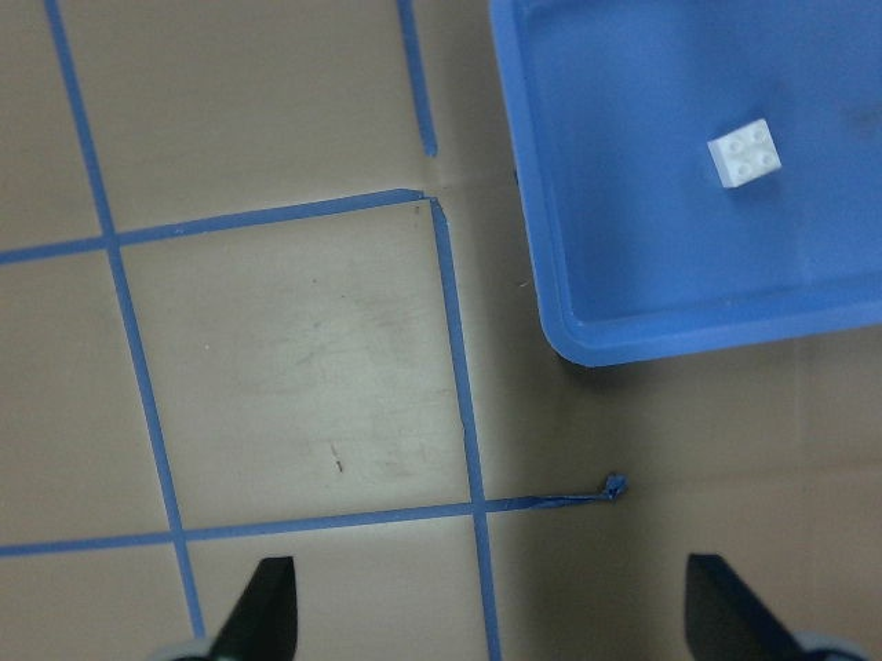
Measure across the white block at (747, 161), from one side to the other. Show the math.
Real span ~ 3.3 cm
Opposite edges: (734, 131), (755, 178)
Span in the image = sqrt((755 - 734)**2 + (178 - 131)**2) = 51 px
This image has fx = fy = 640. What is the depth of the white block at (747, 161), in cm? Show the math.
Depth = focal length * real span / span in the image = 640 * 3.3 / 51 = 41.4 cm
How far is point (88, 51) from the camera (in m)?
0.441
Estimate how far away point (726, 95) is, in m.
0.420
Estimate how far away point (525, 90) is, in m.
0.400
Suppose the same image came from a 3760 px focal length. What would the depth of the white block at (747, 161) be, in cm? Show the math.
Depth = focal length * real span / span in the image = 3760 * 3.3 / 51 = 243.3 cm
